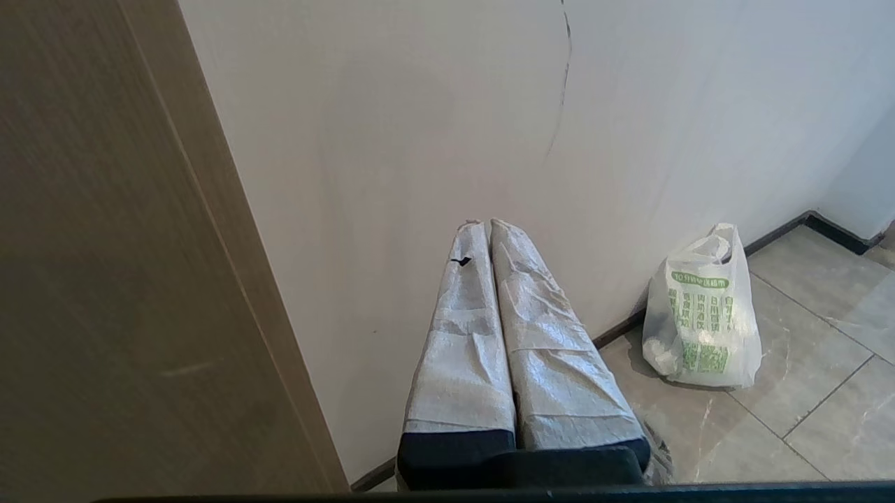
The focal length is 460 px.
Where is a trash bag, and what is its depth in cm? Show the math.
Position in the image: (703, 311)
Edges: (694, 242), (705, 386)
Size in the image = √((705 − 694)² + (386 − 242)²) = 144 px
Real size ≈ 31.9 cm
Depth = focal length × real size / size in the image = 460 × 31.9 / 144 = 101.9 cm
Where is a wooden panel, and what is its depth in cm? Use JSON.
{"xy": [105, 245], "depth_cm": 17.3}
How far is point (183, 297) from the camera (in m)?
0.207
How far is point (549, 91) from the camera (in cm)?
49.4
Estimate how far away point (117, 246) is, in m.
0.176
